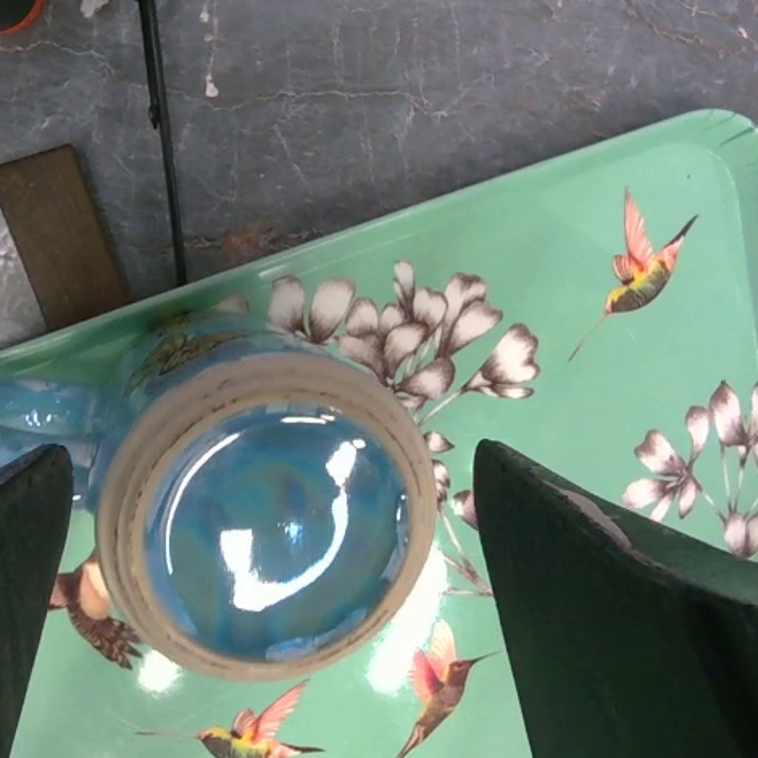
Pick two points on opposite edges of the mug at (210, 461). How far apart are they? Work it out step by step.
Physical size ≈ 7.2 cm
Edges: (106, 585), (310, 343)
Apparent size = √((310 - 106)² + (585 - 343)²) = 317 px
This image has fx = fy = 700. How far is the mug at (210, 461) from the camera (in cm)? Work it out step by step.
Distance from the camera = focal length × physical size / apparent size = 700 × 7.2 / 317 = 15.9 cm
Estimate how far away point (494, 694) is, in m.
0.331
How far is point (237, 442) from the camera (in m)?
0.155
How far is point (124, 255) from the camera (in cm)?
25.6
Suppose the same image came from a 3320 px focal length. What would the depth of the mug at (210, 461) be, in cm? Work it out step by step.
Distance from the camera = focal length × physical size / apparent size = 3320 × 7.2 / 317 = 75.4 cm
